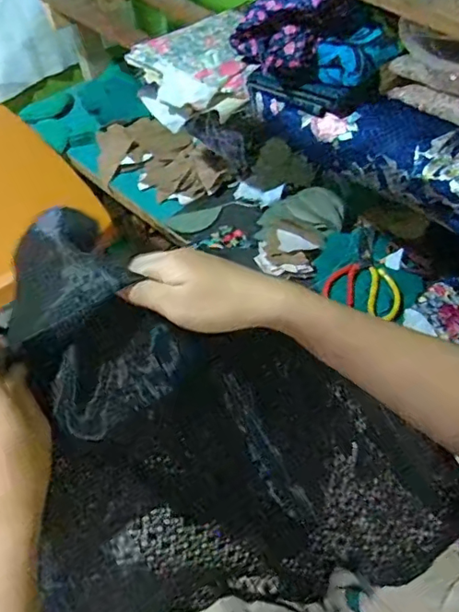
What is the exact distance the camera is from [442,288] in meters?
0.81

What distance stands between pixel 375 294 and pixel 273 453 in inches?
12.83

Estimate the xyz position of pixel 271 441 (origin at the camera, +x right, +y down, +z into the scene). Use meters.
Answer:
(0.056, 0.177, 0.712)

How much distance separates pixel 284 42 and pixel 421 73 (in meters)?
0.17

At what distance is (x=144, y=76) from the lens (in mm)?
884

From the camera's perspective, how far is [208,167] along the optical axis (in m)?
1.07

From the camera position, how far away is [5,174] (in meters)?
0.93

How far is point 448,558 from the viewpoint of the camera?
1.16 meters

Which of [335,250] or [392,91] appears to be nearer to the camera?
[392,91]

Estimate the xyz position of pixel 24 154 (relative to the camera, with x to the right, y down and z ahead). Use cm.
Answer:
(-35.8, -26.6, 95.5)

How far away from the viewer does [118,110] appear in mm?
1148

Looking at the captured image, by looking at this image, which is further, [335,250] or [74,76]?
[74,76]

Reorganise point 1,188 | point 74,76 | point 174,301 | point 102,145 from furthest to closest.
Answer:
point 74,76, point 102,145, point 1,188, point 174,301

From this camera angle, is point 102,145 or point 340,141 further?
point 102,145

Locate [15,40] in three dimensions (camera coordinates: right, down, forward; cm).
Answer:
(-45.5, -56.7, 115.3)

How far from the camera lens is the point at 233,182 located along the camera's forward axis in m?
1.05

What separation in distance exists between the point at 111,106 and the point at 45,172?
28.8 cm

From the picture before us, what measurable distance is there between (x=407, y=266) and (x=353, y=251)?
9.6cm

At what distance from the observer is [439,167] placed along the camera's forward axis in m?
0.61

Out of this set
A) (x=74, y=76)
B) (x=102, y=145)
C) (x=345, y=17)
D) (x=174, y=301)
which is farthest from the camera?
(x=74, y=76)

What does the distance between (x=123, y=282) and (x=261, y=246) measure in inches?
23.23

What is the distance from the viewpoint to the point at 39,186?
3.068 feet

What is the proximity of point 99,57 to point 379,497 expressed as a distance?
43.84 inches
